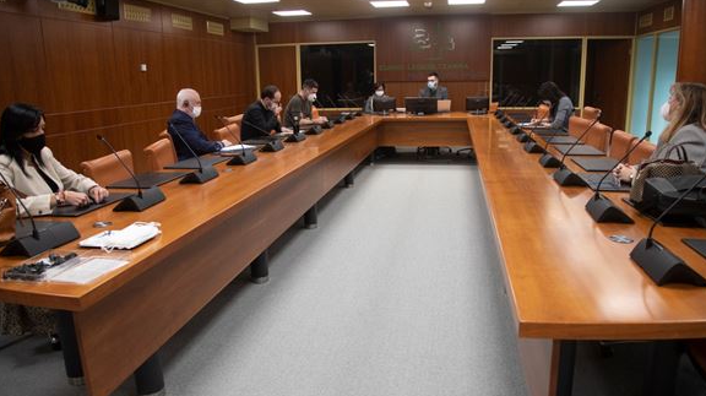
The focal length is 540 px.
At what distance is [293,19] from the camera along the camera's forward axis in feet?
35.5

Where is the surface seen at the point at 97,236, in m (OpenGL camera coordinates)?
(-0.98, -0.15, -2.06)

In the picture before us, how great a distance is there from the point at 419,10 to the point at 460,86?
184 centimetres

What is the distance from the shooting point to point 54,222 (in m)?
2.25

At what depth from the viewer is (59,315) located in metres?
1.96

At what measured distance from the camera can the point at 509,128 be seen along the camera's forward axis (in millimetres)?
6108

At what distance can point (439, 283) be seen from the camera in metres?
3.39

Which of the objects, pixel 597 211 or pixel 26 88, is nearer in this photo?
pixel 597 211

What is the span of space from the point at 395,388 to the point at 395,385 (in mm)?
18

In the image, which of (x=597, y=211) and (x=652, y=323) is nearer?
(x=652, y=323)

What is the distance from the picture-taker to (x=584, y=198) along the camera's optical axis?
264 cm

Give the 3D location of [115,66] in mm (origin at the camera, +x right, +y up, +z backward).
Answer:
(-3164, 1749, -7183)

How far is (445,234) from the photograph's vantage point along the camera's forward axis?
173 inches

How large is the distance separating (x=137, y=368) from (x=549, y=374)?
1519 mm

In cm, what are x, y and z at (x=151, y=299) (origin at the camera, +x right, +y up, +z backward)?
(-78, -39, -207)

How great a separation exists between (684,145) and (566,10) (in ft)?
27.7

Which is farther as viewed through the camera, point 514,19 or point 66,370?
point 514,19

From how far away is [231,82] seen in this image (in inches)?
416

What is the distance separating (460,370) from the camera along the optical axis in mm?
2383

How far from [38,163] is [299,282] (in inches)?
63.9

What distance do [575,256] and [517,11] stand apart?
31.3 ft

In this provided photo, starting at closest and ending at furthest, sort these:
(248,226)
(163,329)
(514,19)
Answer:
(163,329) < (248,226) < (514,19)

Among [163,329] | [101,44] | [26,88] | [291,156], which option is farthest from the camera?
[101,44]
